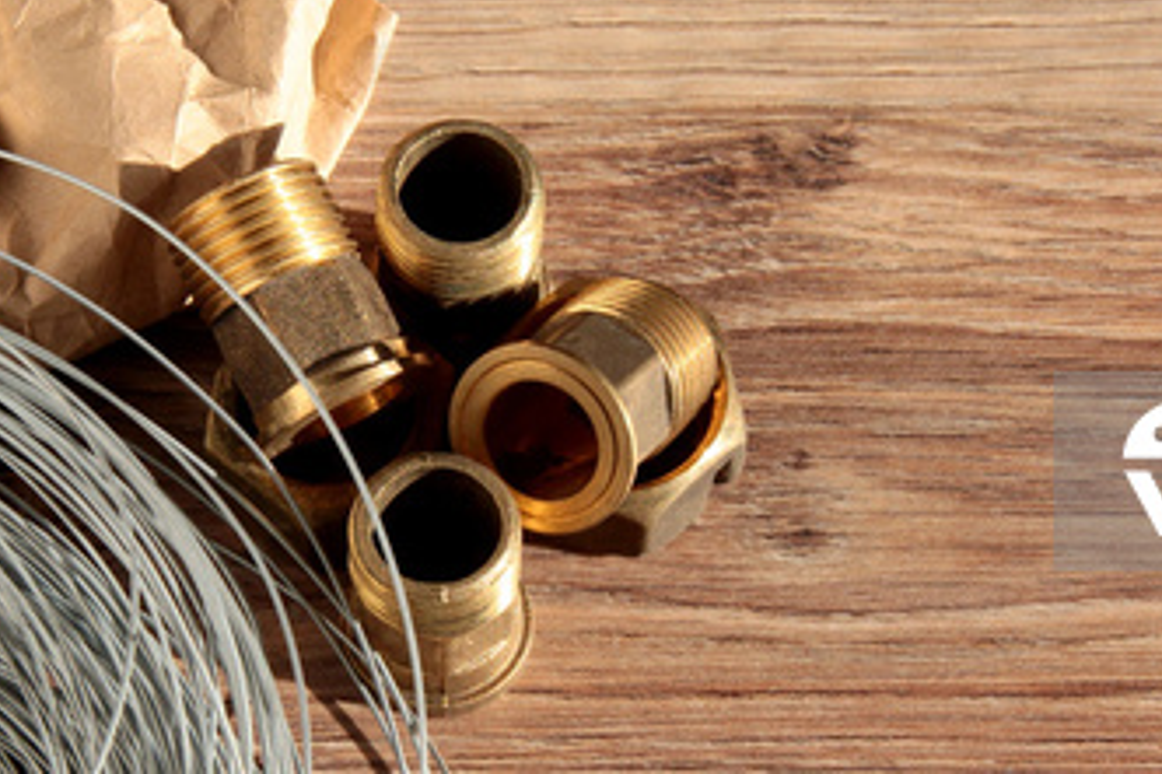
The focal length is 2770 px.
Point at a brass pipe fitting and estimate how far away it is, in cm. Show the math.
Location: (292, 302)
Edges: (239, 180), (344, 425)
Apparent size = √((344 − 239)² + (425 − 180)²) = 267 px
Actual size ≈ 3.7 cm
Distance from the camera = focal length × actual size ÷ apparent size = 2770 × 3.7 ÷ 267 = 38.4 cm
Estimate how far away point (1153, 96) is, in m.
0.455
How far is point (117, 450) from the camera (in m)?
0.376
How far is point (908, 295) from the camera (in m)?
0.440
